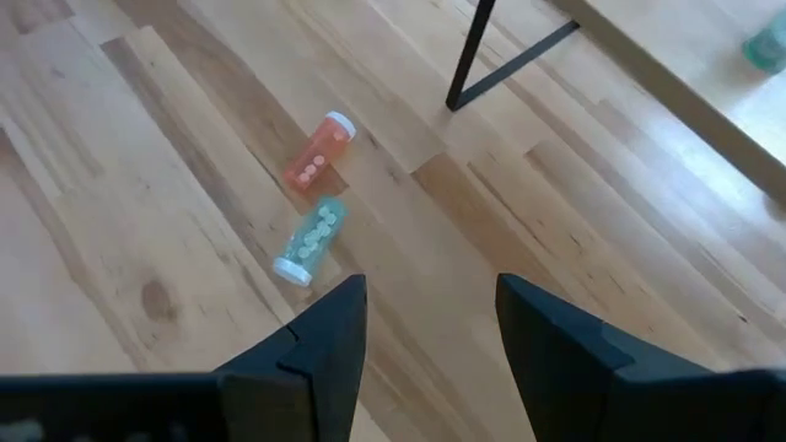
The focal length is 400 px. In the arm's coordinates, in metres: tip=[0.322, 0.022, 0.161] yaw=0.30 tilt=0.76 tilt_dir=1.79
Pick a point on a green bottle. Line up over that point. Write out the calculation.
Green bottle: pixel (310, 241)
Where the gripper would land: (397, 348)
Gap right in the image ≈ -0.062 m
Gap up in the image ≈ 0.069 m
Image right, in the arm's axes = (cos(yaw), sin(yaw)) = (cos(0.30), sin(0.30)) = (0.955, 0.296)
Image up, in the arm's axes = (-sin(yaw), cos(yaw)) = (-0.296, 0.955)
Move = gap right · image right + gap up · image up = -0.062 · (0.955, 0.296) + 0.069 · (-0.296, 0.955) = (-0.080, 0.048) m
Goal = tip + move = (0.322, 0.022) + (-0.080, 0.048) = (0.242, 0.070) m
Length of the move = √((-0.080)² + 0.048²) = 0.093 m
Lined up already (within 0.02 m)? 0.093 ≥ 0.02, so no
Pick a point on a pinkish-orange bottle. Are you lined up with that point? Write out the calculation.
Pinkish-orange bottle: pixel (317, 151)
Where the gripper would land: (397, 348)
Gap right in the image ≈ -0.064 m
Gap up in the image ≈ 0.145 m
Image right, in the arm's axes = (cos(yaw), sin(yaw)) = (cos(0.30), sin(0.30)) = (0.955, 0.296)
Image up, in the arm's axes = (-sin(yaw), cos(yaw)) = (-0.296, 0.955)
Move = gap right · image right + gap up · image up = -0.064 · (0.955, 0.296) + 0.145 · (-0.296, 0.955) = (-0.104, 0.120) m
Goal = tip + move = (0.322, 0.022) + (-0.104, 0.120) = (0.218, 0.142) m
Length of the move = √((-0.104)² + 0.120²) = 0.159 m
Lined up (within 0.02 m)? 0.159 ≥ 0.02, so no
